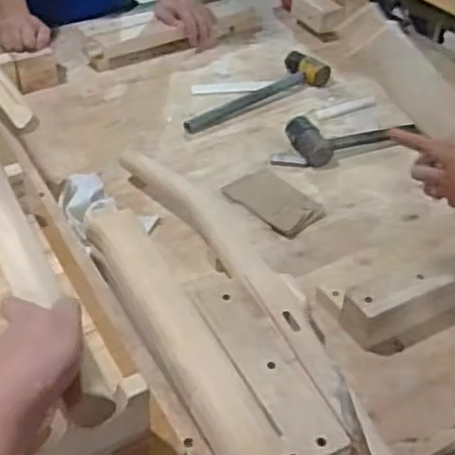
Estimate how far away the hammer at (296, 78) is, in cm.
130.3
